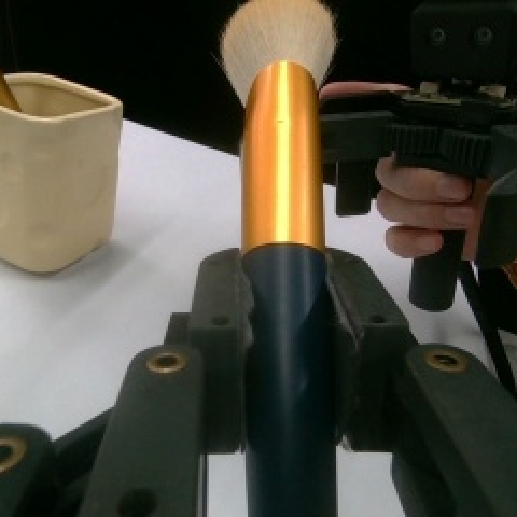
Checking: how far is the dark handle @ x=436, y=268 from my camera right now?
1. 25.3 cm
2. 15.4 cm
1. 25.3 cm
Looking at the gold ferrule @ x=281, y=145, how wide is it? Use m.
0.016 m.
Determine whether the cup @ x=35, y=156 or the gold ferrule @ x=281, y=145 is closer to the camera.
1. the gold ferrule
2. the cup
1. the gold ferrule
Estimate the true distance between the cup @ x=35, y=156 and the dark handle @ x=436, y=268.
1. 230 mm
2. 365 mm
1. 230 mm
